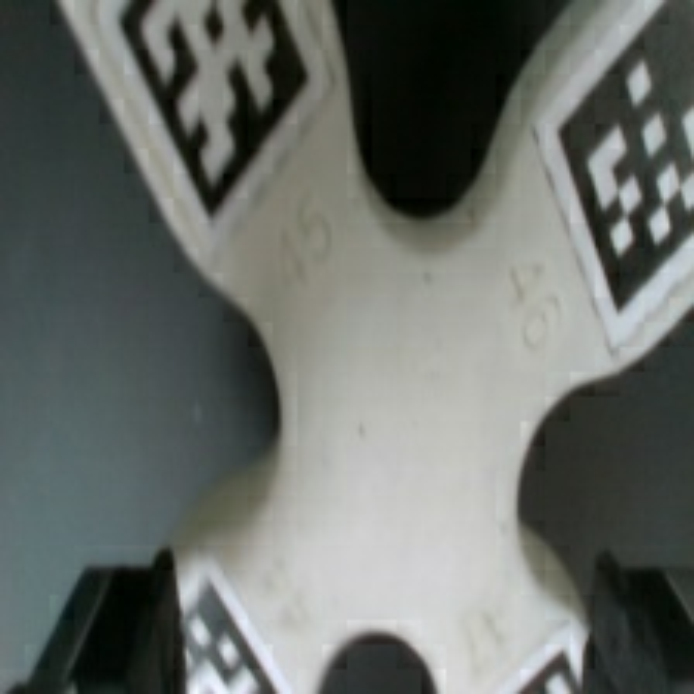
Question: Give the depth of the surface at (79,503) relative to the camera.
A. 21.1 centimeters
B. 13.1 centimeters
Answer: B. 13.1 centimeters

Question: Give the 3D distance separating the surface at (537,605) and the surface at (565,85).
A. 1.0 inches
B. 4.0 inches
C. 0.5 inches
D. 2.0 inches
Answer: D. 2.0 inches

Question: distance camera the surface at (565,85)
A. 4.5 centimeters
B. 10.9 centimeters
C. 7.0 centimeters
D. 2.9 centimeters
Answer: C. 7.0 centimeters

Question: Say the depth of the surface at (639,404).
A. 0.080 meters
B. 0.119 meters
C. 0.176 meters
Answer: B. 0.119 meters

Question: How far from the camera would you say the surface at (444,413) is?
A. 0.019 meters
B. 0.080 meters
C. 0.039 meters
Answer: B. 0.080 meters

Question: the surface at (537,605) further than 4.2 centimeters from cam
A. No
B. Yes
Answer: B. Yes

